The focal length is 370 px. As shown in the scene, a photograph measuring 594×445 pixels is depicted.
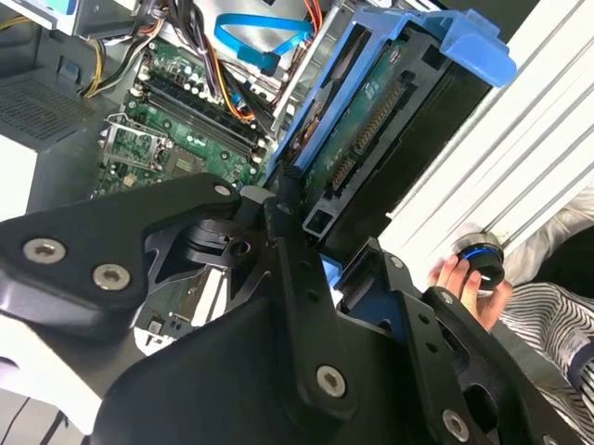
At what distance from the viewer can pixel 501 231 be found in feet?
1.64

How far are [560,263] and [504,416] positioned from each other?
2.570 ft

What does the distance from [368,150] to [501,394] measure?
0.254 ft

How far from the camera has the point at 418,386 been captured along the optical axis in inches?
2.83

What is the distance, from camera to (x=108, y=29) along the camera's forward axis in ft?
0.94

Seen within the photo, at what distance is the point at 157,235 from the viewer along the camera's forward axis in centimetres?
8.7

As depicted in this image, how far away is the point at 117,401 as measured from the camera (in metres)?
0.05

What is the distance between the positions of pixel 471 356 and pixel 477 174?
416 millimetres

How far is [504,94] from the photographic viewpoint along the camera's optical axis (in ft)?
1.34

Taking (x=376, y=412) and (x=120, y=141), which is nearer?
(x=376, y=412)

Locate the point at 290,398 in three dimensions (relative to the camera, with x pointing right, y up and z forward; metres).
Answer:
(-0.001, -0.029, 0.060)

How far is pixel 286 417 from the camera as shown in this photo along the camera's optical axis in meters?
0.06

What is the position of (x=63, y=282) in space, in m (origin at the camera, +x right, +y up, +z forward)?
(-0.039, -0.010, 0.061)

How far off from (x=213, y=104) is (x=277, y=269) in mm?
356

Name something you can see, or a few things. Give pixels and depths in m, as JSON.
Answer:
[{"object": "disk", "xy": [371, 121], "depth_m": 0.117}]

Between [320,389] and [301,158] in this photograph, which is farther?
[301,158]

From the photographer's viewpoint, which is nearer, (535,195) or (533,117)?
(533,117)

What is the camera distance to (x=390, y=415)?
0.227 feet
